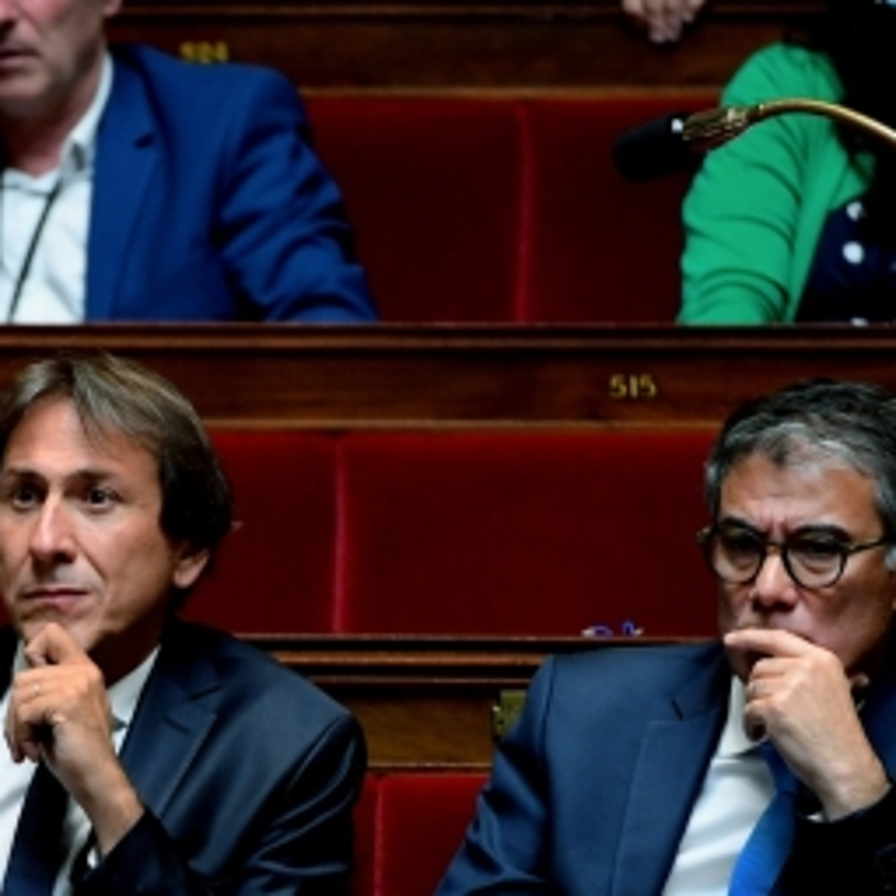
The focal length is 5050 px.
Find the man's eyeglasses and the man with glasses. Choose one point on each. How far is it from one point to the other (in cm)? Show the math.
Man's eyeglasses: at (796, 554), depth: about 385.0 cm
Man with glasses: at (782, 775), depth: about 383.3 cm
Difference in the image plane: about 16.8 cm
Depth difference = 385.0 - 383.3 = 1.7 cm
Straight-line distance = sqrt(difference in the image plane^2 + depth difference^2) = sqrt(16.8^2 + 1.7^2) = 16.9 cm
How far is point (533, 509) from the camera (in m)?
4.633
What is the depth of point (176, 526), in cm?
407.7
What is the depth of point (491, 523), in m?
4.638
